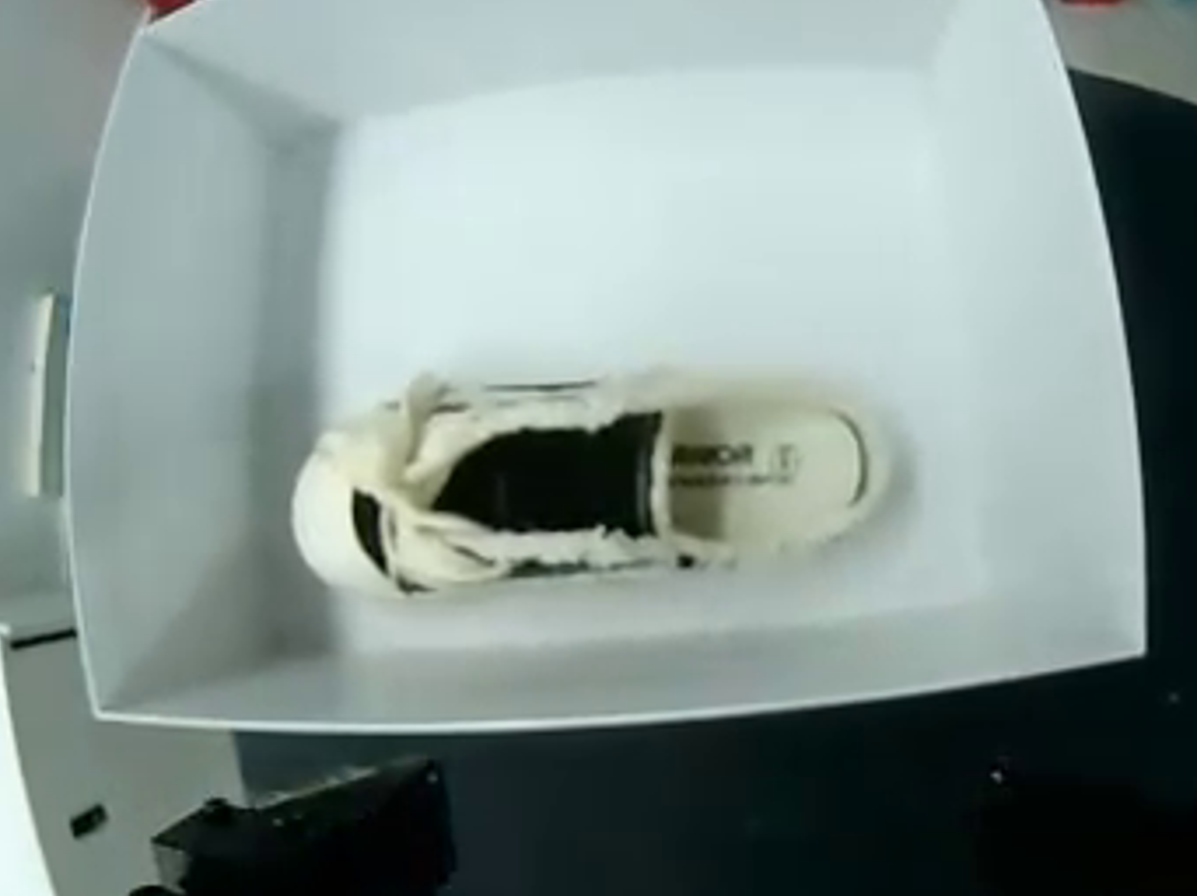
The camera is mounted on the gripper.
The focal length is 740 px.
Keeping the shoe visible while masking the white shoebox, from which side of the image should a card slide in: left or right?

right

If someone behind the camera can't find the shoe, should I say check to the right or left of the white shoebox?

left

